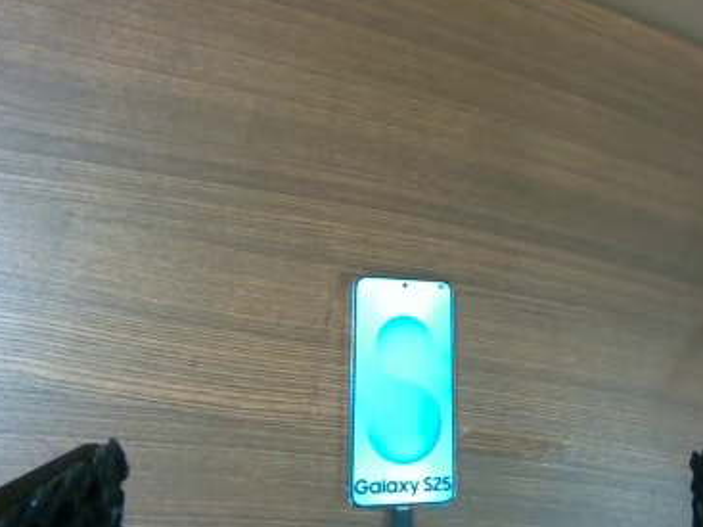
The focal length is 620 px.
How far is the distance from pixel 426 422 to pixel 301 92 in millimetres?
238

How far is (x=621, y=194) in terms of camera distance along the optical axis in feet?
1.582

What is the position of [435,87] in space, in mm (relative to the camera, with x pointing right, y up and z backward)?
(64, 132, -461)

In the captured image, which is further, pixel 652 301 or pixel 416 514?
pixel 652 301

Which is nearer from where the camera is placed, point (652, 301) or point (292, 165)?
point (292, 165)

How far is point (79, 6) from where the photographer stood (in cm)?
41.1

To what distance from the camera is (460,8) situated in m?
0.480

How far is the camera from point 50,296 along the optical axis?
0.372m

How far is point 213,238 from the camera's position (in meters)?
0.400

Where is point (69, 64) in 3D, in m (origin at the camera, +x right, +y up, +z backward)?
(-0.173, 0.123, -0.402)

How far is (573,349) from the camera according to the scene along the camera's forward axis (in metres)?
0.444

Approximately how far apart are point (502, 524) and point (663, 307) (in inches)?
8.36

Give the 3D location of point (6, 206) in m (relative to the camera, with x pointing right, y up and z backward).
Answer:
(-0.196, 0.033, -0.377)

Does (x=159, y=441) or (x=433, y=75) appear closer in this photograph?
(x=159, y=441)

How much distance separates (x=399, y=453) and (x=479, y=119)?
0.249 m

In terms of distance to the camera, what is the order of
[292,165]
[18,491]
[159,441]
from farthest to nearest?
[292,165] > [159,441] > [18,491]

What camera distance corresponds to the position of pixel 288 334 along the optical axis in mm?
399

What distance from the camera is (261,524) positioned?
37.2cm

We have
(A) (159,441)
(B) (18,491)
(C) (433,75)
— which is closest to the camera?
(B) (18,491)

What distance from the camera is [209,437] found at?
1.233ft

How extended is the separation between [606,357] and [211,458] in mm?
286

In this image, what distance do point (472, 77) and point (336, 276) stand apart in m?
0.192

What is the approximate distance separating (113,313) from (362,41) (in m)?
0.252
